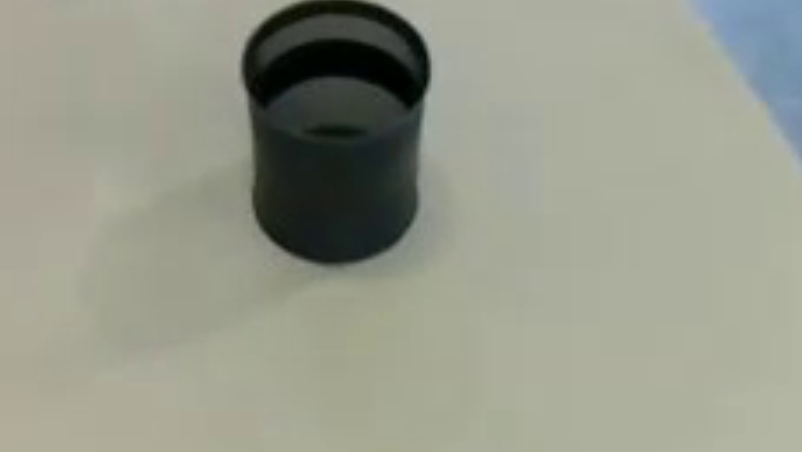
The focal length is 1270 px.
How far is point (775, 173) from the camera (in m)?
0.652
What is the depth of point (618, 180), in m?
0.642
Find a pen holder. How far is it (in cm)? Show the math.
Location: (334, 64)
Opposite edges: (253, 131), (418, 131)
Size in the image = 418 - 253 = 165 px
Real size ≈ 7.1 cm
Depth = focal length × real size / size in the image = 1270 × 7.1 / 165 = 54.6 cm
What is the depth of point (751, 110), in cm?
67.1
